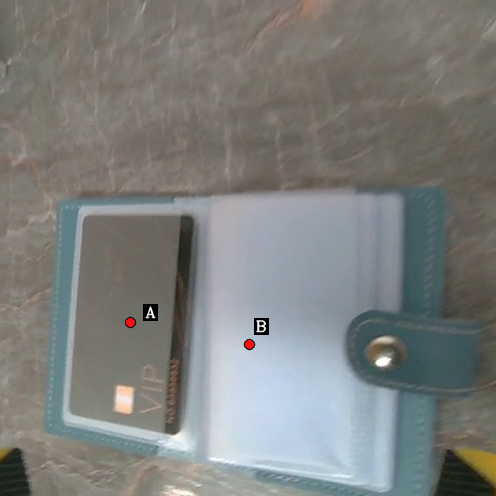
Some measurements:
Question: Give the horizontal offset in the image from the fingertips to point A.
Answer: Probably 40 millimetres to the left.

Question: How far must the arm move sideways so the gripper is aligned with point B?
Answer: Close to 7 millimetres to the right.

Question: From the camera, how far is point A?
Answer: Depth: 194 millimetres.

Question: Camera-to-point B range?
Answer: It's about 171 millimetres away.

